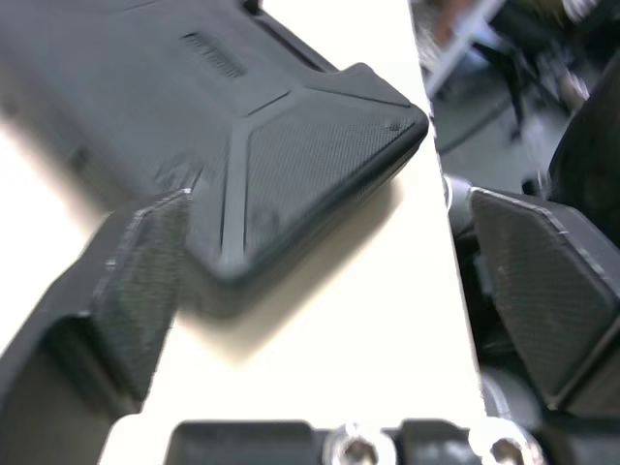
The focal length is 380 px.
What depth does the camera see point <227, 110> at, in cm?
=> 21.2
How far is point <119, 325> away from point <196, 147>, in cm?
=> 14.3
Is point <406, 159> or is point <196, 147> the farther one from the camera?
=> point <406, 159>
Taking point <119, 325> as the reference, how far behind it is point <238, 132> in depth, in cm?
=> 14.3
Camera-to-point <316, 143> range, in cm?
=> 21.7
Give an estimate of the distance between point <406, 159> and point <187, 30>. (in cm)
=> 16.4
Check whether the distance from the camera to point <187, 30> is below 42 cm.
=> Yes
